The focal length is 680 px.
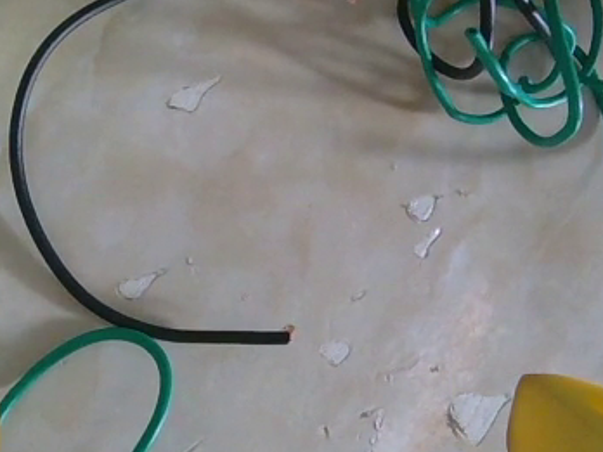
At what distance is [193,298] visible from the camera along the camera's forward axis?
0.175 m

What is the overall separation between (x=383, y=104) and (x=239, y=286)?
0.220ft

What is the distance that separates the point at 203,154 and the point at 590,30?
13.3 centimetres

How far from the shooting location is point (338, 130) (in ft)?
0.632

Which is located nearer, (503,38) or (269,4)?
(269,4)

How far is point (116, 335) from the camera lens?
6.60 inches

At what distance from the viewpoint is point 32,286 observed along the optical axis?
0.540 ft

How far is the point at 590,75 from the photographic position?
0.706 ft

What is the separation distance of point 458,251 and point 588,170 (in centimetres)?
5.2

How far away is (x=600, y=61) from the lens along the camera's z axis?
0.221m

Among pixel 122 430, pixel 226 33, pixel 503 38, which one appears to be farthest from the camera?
pixel 503 38

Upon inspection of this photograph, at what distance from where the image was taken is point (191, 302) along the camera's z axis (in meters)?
0.175

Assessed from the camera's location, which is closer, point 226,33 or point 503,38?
point 226,33

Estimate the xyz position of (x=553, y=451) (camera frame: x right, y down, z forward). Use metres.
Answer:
(0.031, 0.027, 0.089)

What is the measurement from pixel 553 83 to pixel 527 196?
0.037 metres

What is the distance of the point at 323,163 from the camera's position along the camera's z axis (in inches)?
7.48

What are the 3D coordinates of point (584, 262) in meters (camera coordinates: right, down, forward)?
(0.083, 0.010, 0.209)

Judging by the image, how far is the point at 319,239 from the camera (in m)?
0.187

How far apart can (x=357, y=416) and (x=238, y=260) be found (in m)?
0.051

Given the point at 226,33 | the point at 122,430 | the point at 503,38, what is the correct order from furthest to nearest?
1. the point at 503,38
2. the point at 226,33
3. the point at 122,430

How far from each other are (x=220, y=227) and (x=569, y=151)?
0.110m

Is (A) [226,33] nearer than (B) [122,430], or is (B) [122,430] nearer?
(B) [122,430]

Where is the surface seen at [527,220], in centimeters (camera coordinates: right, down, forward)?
(6.6, -0.2, 20.5)
